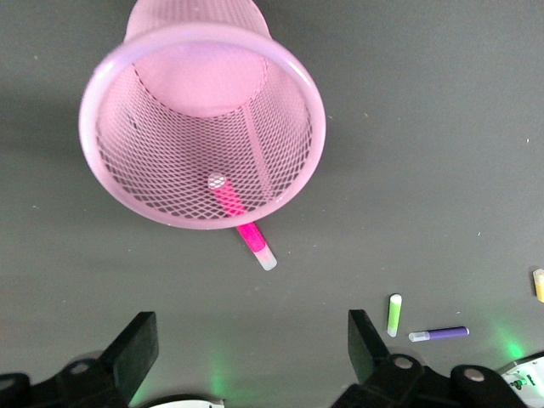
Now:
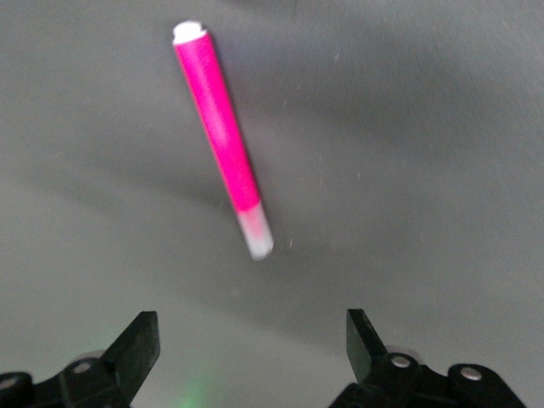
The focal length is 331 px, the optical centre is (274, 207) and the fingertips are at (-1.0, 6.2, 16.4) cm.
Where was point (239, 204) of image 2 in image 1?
[255, 250]
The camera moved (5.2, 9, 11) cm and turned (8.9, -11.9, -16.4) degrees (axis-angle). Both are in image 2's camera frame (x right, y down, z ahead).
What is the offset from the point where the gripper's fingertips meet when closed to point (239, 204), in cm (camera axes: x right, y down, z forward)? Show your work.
Match in image 1: (255, 250)
Lens distortion: small
Corrected for the turn = (255, 250) rotated by (-8.9, 11.9, 16.4) degrees = (304, 306)
Disparity in y = 306 − 204 = 102 px
Pixels from centre = 306 − 207 = 99 px
Depth = (focal length × move down − pixels from centre × move ahead) ÷ disparity = (331 × 9 − 99 × 11) ÷ 102 = (2979 − 1089) ÷ 102 = 1890 ÷ 102 = 18.5 cm
Right of the camera = (x − centre x) × depth ÷ focal length = (239 − 274) × 18.5 ÷ 331 = -2.0 cm
Down from the camera = (y − centre y) × depth ÷ focal length = (204 − 207) × 18.5 ÷ 331 = -0.2 cm
Offset = (right, down, depth) − fingertips = (-2.0, -0.2, 18.5) − (-1.0, 6.2, 16.4) = (-1.0, -6.4, 2.1) cm
If I closed now, would that point be between the fingertips? no
